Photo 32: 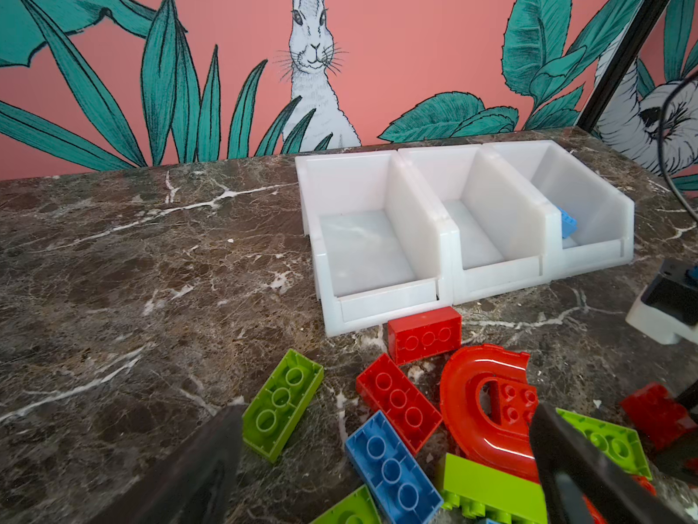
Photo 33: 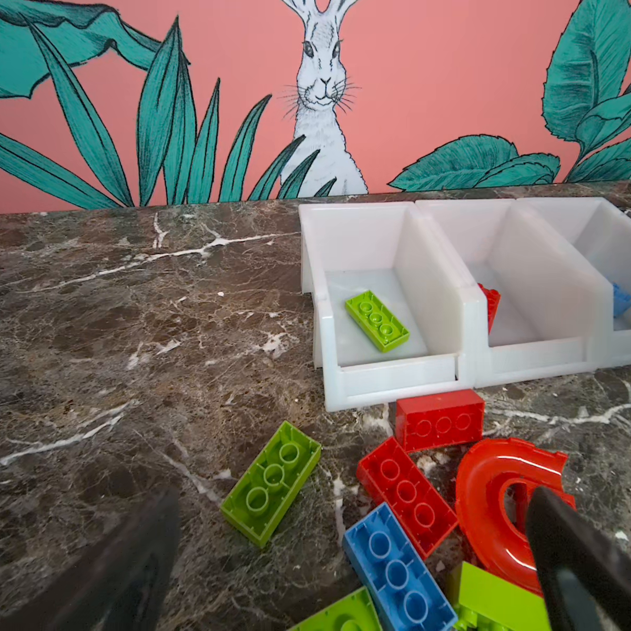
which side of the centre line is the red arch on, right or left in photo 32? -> Right
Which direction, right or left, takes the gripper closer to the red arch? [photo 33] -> Right
